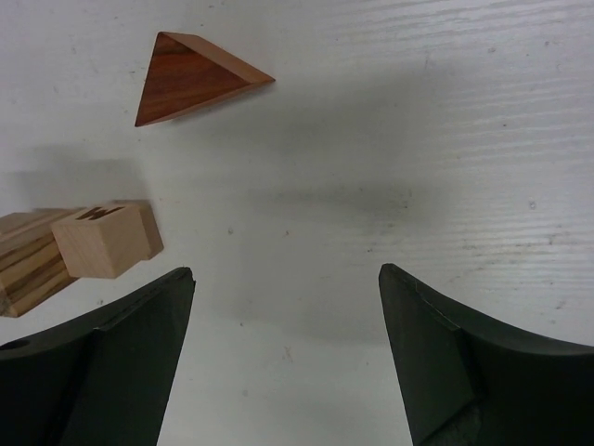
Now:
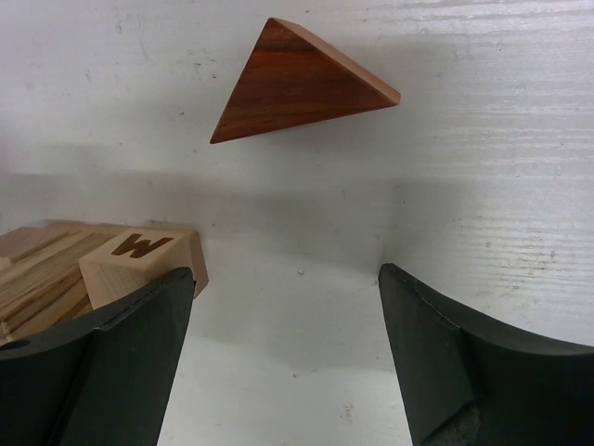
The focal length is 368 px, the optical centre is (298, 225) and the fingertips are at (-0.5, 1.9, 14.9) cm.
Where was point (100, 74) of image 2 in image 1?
[64, 87]
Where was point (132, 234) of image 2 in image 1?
[94, 208]
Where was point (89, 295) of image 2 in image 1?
[61, 253]
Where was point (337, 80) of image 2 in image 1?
[208, 69]
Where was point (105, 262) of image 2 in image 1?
[69, 224]
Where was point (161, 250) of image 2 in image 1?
[114, 214]
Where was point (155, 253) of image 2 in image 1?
[109, 216]
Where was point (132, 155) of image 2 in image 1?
[93, 148]
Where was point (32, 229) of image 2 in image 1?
[23, 214]
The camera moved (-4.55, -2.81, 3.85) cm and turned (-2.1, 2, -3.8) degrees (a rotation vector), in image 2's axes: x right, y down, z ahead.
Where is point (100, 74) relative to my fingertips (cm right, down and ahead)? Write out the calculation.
Match in image 1: (64, 87)
Lens distortion: small
With the camera's turn undone = (64, 87) rotated by (2.1, -2, 3.8) degrees = (52, 52)
Disparity in x = 52 - 100 = -48 px
Pixels from centre = 52 - 298 = -246 px
Depth = (focal length × move right - pixels from centre × move ahead) / disparity = (368 × (-4.55) - (-246) × 3.85) / (-48) = (-1674.4 - (-947.1)) / (-48) = -727.3 / (-48) = 15.2 cm
Right of the camera = (x - centre x) × depth / focal length = (100 - 298) × 15.2 / 368 = -8.2 cm
Down from the camera = (y - centre y) × depth / focal length = (74 - 225) × 15.2 / 368 = -6.2 cm
Offset = (right, down, depth) - fingertips = (-8.2, -6.2, 15.2) - (-0.5, 1.9, 14.9) = (-7.7, -8.1, 0.3) cm
Between the fingers? no
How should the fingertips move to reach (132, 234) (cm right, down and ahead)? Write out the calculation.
Match in image 1: (94, 208)
Lens distortion: small
With the camera's turn undone = (94, 208) rotated by (2.1, -2, 3.8) degrees = (78, 180)
Disparity in x = 78 - 132 = -54 px
Pixels from centre = 78 - 298 = -220 px
Depth = (focal length × move right - pixels from centre × move ahead) / disparity = (368 × (-4.55) - (-220) × 3.85) / (-54) = (-1674.4 - (-847)) / (-54) = -827.4 / (-54) = 15.3 cm
Right of the camera = (x - centre x) × depth / focal length = (132 - 298) × 15.3 / 368 = -6.9 cm
Down from the camera = (y - centre y) × depth / focal length = (234 - 225) × 15.3 / 368 = 0.4 cm
Offset = (right, down, depth) - fingertips = (-6.9, 0.4, 15.3) - (-0.5, 1.9, 14.9) = (-6.4, -1.5, 0.4) cm
Between the fingers? no
